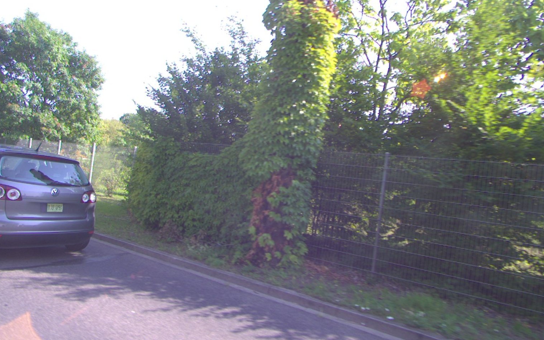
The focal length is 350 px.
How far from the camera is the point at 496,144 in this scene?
5.02 m

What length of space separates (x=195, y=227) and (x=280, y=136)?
3.71 metres

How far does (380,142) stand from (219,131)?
3789 mm

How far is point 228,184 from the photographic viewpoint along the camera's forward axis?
701cm

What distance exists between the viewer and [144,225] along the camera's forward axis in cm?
822

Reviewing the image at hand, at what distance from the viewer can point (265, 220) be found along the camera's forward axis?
5.74 m

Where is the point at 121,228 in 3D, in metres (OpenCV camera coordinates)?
(-3.39, 1.27, 7.85)

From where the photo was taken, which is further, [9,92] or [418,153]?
[9,92]

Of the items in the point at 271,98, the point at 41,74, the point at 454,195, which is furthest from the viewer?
the point at 41,74

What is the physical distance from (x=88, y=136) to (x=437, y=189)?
795 inches

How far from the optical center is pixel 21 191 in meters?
4.34

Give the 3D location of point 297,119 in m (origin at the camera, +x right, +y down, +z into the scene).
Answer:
(0.40, -0.75, 5.55)

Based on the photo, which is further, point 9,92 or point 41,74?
point 41,74

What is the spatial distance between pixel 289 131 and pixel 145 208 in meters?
4.41

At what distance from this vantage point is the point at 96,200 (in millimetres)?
5093

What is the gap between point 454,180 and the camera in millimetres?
5091

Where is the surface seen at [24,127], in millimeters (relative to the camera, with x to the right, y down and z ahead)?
(-12354, -2041, 17693)

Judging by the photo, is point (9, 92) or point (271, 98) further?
point (9, 92)

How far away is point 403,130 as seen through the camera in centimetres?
606

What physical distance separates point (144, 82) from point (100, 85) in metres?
14.6

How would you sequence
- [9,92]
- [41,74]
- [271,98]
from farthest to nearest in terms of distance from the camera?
[41,74]
[9,92]
[271,98]

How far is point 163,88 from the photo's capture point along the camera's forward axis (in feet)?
29.2

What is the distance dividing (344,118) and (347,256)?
289 centimetres
